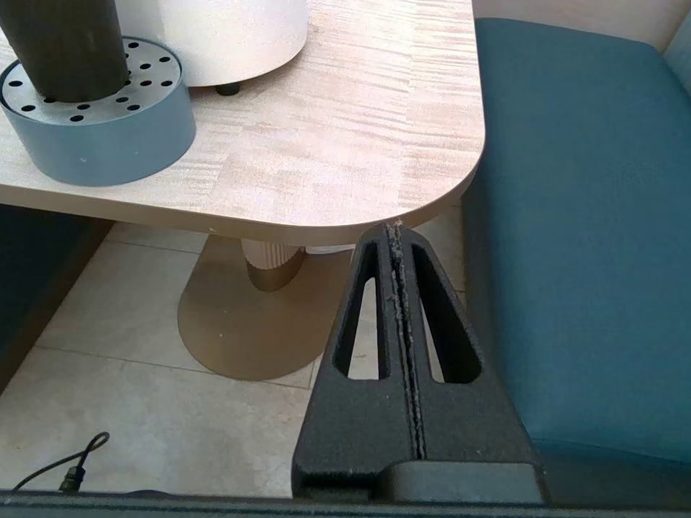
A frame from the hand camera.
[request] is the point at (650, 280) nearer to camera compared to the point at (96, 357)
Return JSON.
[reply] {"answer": true}
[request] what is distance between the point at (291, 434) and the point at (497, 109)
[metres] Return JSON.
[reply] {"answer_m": 0.822}
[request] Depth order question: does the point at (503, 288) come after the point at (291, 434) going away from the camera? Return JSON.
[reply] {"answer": false}
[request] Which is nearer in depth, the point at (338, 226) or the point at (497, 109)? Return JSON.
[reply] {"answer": "point at (338, 226)"}
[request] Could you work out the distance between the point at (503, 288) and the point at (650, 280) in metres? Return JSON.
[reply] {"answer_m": 0.226}
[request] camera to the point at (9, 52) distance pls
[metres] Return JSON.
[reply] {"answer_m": 0.447}
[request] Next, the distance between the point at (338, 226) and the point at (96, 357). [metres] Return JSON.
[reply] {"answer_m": 0.918}
